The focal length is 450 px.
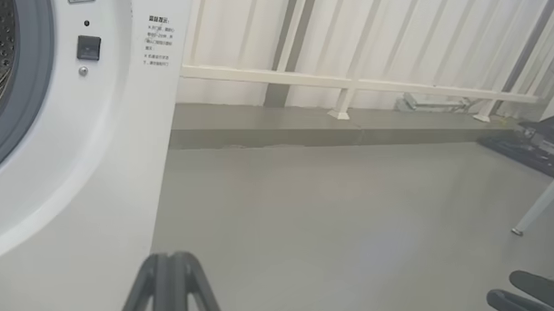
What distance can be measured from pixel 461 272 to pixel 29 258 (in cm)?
100.1

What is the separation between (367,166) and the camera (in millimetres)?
1656

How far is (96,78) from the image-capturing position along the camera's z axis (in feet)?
1.34

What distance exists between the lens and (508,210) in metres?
1.61

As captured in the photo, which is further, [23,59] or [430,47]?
[430,47]

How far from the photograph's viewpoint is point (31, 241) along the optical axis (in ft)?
1.38

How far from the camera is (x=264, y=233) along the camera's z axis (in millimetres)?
1064

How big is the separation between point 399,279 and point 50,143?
84.3 cm

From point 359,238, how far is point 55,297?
828mm

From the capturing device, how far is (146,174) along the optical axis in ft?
1.55

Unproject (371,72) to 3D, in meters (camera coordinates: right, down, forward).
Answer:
(0.341, -0.303, 1.805)

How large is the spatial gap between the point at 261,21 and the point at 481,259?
94.2 centimetres

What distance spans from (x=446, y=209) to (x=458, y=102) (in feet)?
2.96

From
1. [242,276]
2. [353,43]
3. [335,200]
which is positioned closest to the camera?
[242,276]

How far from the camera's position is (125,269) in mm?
517

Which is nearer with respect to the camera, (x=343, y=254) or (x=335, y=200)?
(x=343, y=254)

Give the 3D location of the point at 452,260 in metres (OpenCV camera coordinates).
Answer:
(0.421, 0.260, 1.192)

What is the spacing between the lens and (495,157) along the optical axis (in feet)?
7.14

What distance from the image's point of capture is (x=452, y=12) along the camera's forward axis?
187.1 cm

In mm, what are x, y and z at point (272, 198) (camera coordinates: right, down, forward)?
(-13, 117, 1246)

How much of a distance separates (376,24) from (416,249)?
0.84 m

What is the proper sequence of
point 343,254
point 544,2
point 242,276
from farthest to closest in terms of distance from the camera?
point 544,2 > point 343,254 > point 242,276

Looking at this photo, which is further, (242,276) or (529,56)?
(529,56)
